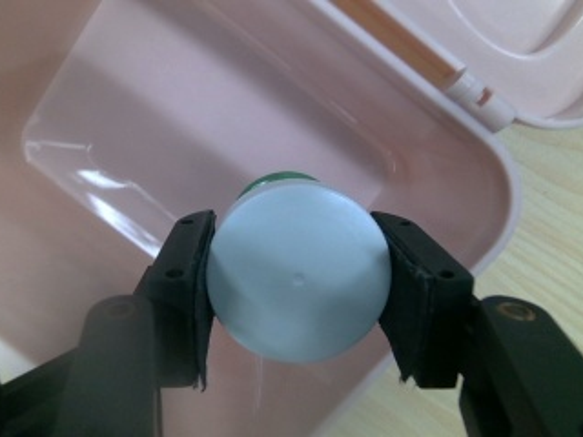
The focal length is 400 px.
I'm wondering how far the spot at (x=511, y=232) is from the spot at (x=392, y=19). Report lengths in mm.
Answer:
Roughly 72 mm.
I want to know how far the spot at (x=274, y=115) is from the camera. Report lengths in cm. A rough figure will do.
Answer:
Roughly 24 cm.
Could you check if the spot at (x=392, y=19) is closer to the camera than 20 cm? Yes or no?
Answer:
Yes.
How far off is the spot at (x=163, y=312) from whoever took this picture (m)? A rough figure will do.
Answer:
Roughly 0.07 m.
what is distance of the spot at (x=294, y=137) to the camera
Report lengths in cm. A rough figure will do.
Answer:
Roughly 24 cm.
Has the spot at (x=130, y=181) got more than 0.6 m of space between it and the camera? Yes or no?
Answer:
No.
